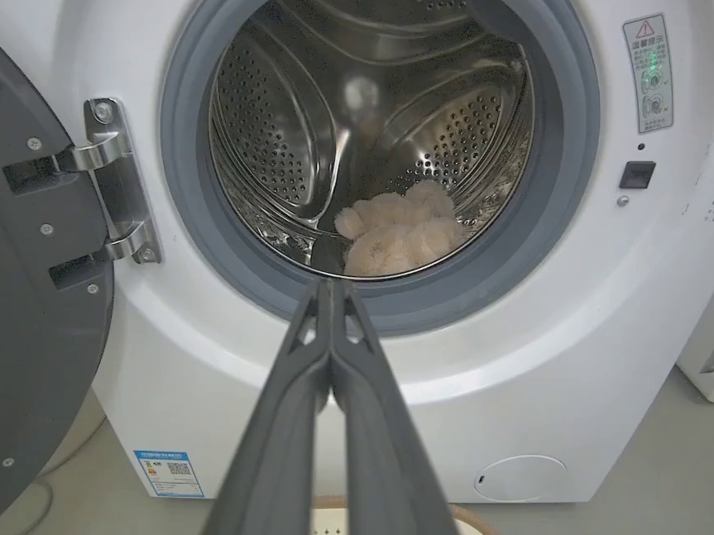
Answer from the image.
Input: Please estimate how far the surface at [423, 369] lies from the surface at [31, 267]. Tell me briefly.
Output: ~35.7 centimetres
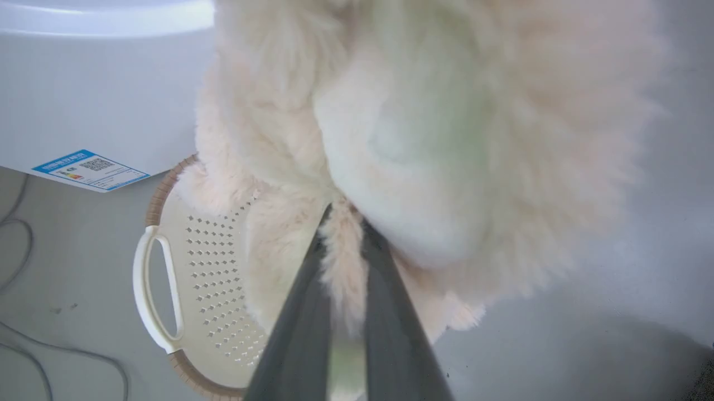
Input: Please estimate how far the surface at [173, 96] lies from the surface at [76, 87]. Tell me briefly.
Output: ~7.4 centimetres
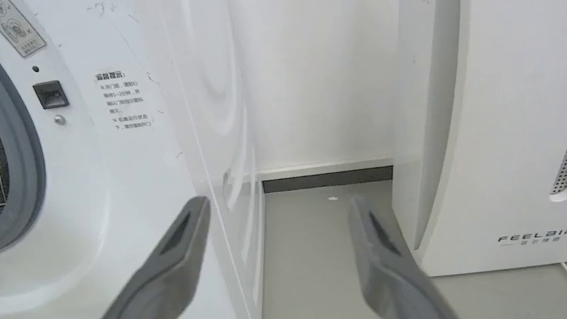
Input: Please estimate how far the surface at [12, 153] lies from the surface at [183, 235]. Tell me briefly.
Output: ~31.3 centimetres
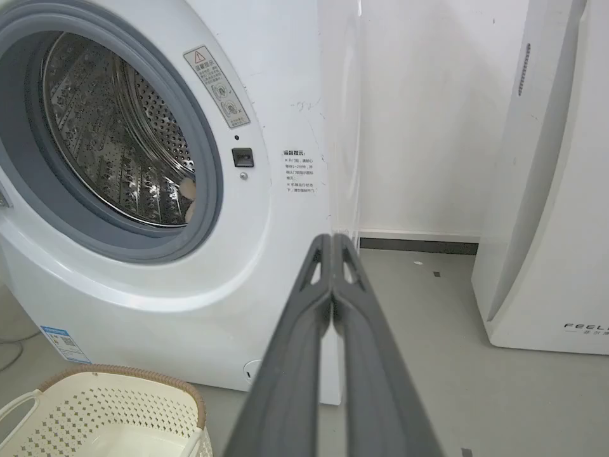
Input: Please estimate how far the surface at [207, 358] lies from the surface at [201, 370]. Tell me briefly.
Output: ~4.8 centimetres
